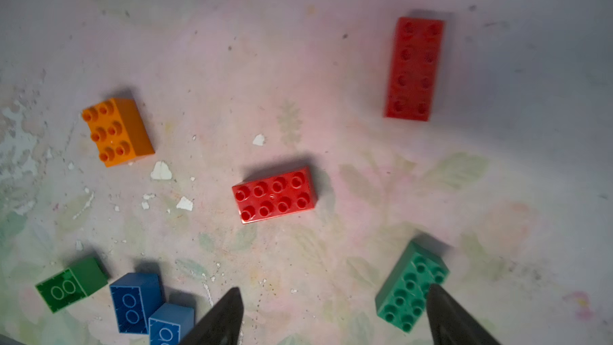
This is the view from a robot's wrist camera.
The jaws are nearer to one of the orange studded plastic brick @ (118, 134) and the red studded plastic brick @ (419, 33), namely the red studded plastic brick.
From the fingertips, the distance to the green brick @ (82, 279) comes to 27 centimetres.
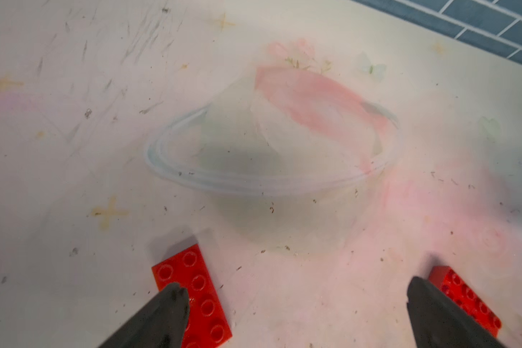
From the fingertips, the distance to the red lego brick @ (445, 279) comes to 20 centimetres.
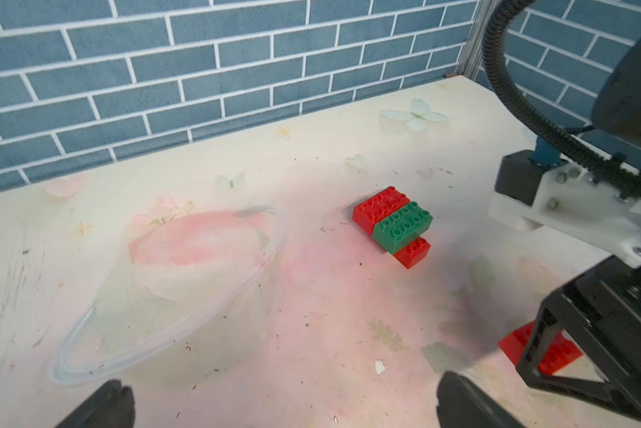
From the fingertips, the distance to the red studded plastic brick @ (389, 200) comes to 31 centimetres.
